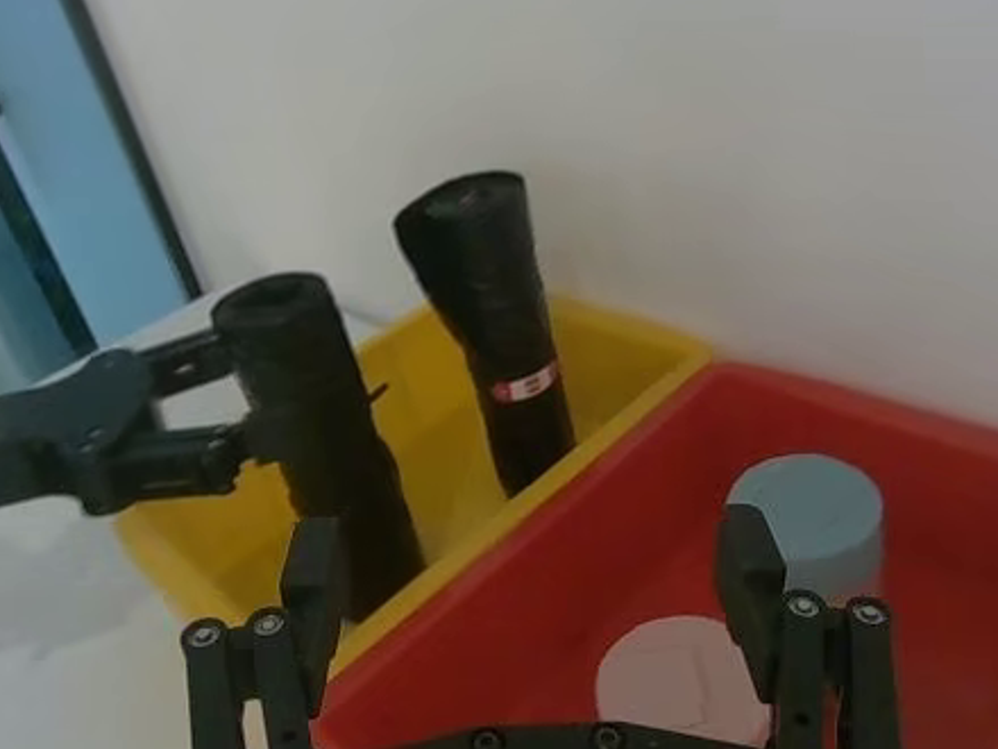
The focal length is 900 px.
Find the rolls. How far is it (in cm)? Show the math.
Location: (320, 421)
Edges: (261, 462), (377, 431)
Size in the image = sqrt((377 - 261)^2 + (462 - 431)^2) = 120 px
Physical size: about 5.0 cm
Depth = focal length * physical size / size in the image = 900 * 5.0 / 120 = 37.5 cm
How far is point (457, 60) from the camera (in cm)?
47.5
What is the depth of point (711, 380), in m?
0.40
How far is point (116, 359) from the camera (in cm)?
35.9
